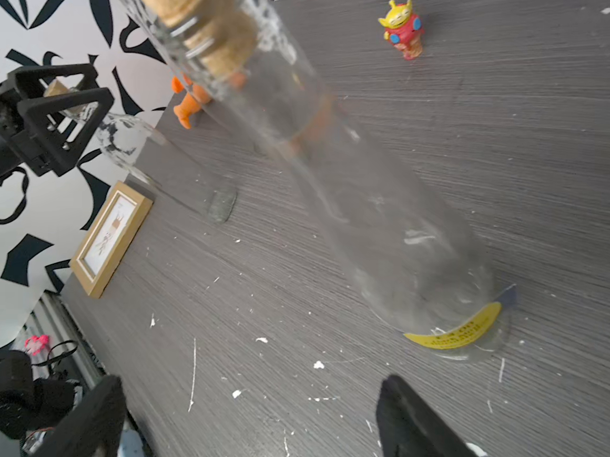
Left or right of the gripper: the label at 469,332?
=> right
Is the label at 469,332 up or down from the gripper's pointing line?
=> down
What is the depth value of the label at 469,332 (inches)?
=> 8.1
